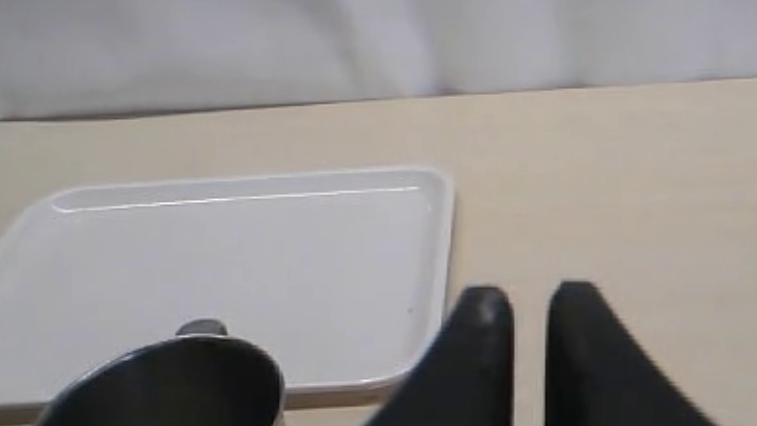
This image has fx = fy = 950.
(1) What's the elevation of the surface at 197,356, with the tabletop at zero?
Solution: 3.0 inches.
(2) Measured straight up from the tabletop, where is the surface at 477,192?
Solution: 0.0 inches.
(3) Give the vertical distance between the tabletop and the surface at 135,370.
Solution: 3.0 inches.
